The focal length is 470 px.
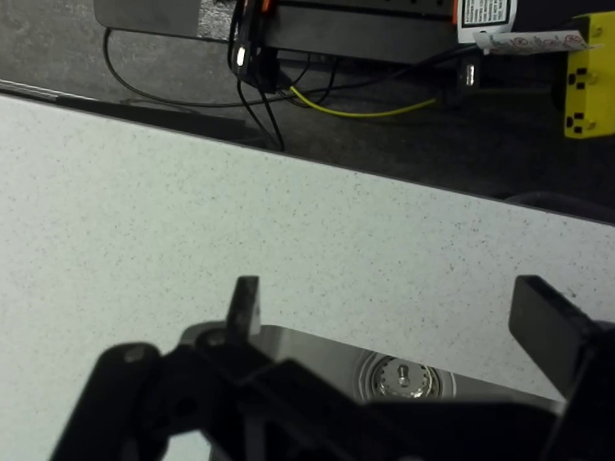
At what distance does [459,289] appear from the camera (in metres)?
0.400

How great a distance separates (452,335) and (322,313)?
113 millimetres

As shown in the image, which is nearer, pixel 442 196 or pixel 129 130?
pixel 442 196

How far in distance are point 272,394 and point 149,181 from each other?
369mm

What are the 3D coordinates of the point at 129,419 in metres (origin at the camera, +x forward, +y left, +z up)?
(0.087, 0.033, -0.036)

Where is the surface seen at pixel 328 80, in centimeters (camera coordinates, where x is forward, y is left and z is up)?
(122.7, -5.4, 39.0)

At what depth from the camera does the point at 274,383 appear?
0.091m

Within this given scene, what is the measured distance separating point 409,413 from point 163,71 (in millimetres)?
1397

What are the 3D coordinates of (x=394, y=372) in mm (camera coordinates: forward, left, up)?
(423, -78, -127)

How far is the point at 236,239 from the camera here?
0.421m

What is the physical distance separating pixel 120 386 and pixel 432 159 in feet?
3.964

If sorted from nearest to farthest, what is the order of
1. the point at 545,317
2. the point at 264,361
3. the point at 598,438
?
the point at 598,438 < the point at 264,361 < the point at 545,317

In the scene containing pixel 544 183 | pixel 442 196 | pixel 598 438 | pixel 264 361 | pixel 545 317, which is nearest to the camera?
pixel 598 438

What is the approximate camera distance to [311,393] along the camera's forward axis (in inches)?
3.52

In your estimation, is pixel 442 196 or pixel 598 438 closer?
pixel 598 438

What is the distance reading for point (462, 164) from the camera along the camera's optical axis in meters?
1.219

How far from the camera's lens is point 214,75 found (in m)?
1.306

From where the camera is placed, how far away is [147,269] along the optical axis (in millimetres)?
441

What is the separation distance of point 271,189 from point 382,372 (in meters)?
0.192

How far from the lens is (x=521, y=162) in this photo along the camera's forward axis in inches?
47.05

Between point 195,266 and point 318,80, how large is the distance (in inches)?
35.91

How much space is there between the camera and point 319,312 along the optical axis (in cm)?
42.2
